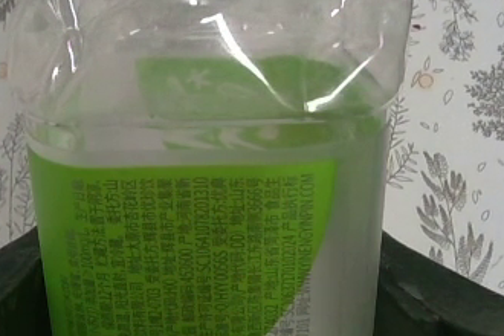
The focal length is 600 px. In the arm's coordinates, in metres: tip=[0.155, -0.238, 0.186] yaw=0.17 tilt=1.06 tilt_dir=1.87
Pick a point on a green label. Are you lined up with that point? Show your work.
Green label: at (208, 268)
Where the gripper would land if lowered vertically: (214, 204)
Offset right in the picture ≈ 0.016 m
Offset up in the picture ≈ -0.012 m
Picture right, in the arm's axes = (cos(yaw), sin(yaw)) = (cos(0.17), sin(0.17)) = (0.986, 0.169)
Picture up, in the arm's axes = (-sin(yaw), cos(yaw)) = (-0.169, 0.986)
Move = offset right × picture right + offset up × picture up = 0.016 × (0.986, 0.169) + (-0.012) × (-0.169, 0.986) = (0.018, -0.009) m
Target = tip + move = (0.155, -0.238) + (0.018, -0.009) = (0.173, -0.247) m
Distance to move = √(0.018² + (-0.009)²) = 0.02012 m
Lined up (within 0.02 m)? 0.02012 ≥ 0.02, so no
